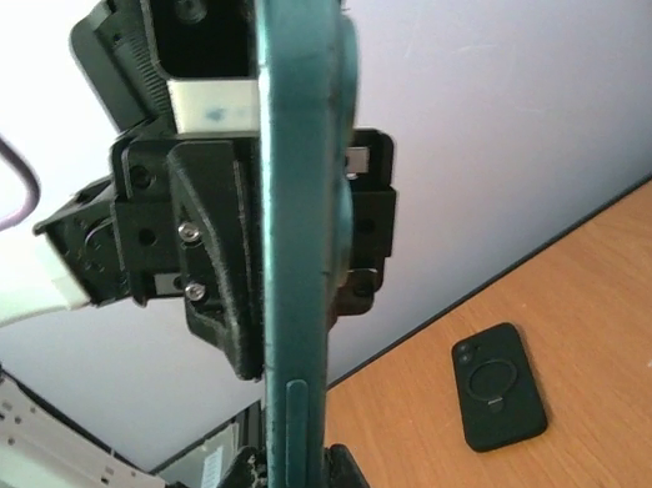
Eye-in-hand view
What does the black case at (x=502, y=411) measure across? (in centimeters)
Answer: 7 cm.
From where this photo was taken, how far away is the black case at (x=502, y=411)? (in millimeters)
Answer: 464 mm.
